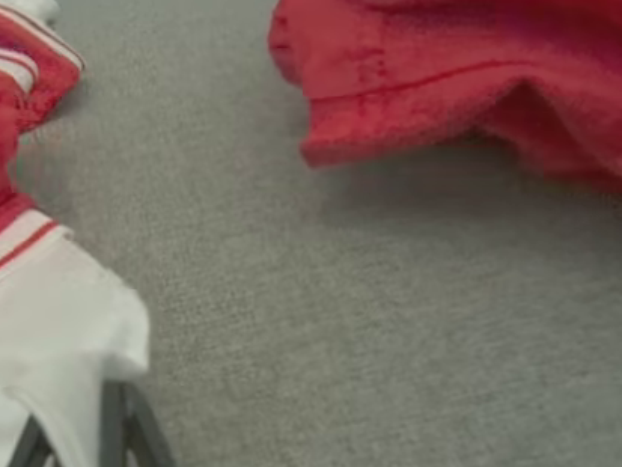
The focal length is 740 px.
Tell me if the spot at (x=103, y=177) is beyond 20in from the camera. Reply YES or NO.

NO

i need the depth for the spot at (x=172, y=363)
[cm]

It's roughly 16.4cm from the lens.

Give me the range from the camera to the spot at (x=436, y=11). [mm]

It's about 183mm away.

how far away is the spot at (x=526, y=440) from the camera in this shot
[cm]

Roughly 15.4cm from the viewpoint.

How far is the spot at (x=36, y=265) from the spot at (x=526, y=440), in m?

Straight line: 0.108m.

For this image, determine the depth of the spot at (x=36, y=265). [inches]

Depth: 6.6in.

